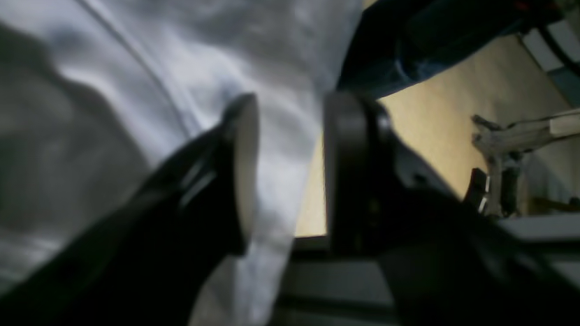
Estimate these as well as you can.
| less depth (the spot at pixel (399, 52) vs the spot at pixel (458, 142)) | The spot at pixel (399, 52). |
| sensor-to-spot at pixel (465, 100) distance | 179 cm. |
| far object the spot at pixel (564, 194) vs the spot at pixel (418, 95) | The spot at pixel (564, 194). |
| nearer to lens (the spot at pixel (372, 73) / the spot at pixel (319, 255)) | The spot at pixel (319, 255). |
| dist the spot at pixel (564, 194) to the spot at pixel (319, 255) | 251 cm. |
